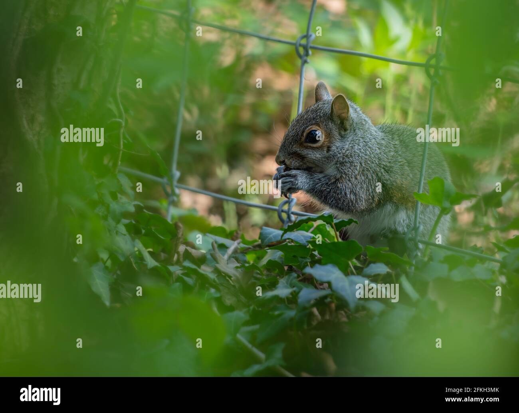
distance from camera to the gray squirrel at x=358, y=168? ~33 inches
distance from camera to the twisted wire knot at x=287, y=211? ~33 inches
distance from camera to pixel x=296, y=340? ~24 inches
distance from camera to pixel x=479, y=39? ~16 inches
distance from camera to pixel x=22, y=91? ~26 inches
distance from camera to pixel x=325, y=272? ~24 inches
